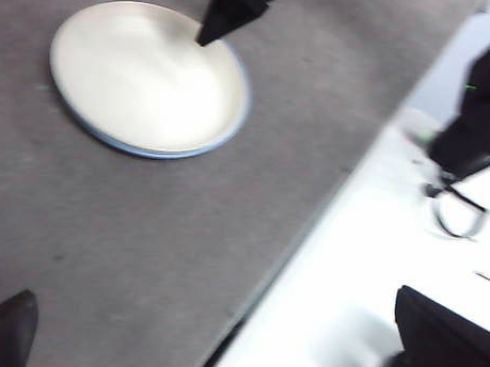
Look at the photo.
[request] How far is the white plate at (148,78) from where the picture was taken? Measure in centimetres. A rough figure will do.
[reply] 54 centimetres
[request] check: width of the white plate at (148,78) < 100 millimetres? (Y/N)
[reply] N
